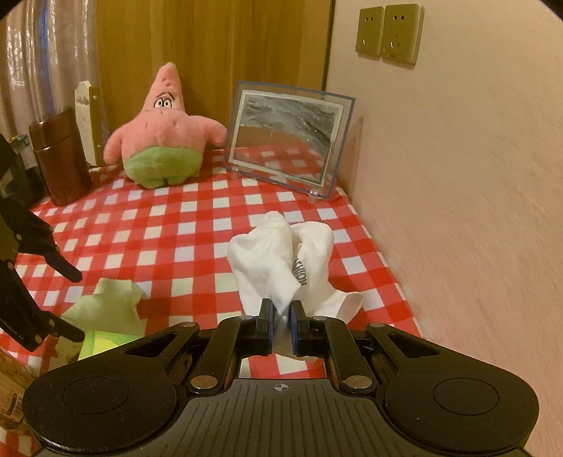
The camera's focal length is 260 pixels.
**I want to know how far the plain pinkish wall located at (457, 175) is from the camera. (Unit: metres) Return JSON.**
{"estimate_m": 0.205}

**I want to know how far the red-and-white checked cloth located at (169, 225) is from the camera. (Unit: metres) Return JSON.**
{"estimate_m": 0.379}

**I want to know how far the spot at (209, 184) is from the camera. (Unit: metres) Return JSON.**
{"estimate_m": 0.463}

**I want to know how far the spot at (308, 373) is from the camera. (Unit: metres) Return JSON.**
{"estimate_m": 0.232}

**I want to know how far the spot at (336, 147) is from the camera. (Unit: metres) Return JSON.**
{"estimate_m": 0.389}

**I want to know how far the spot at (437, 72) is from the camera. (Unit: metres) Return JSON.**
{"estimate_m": 0.197}

